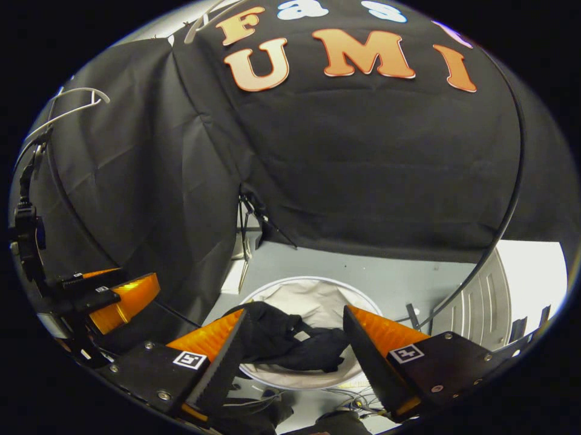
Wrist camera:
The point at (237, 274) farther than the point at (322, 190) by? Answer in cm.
28.6 cm
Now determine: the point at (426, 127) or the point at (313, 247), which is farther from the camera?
the point at (313, 247)
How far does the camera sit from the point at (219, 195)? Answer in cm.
95.5 cm
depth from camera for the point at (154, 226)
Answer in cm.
75.2 cm
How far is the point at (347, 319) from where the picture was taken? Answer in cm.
13.1 cm
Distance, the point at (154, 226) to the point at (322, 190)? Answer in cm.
81.9 cm
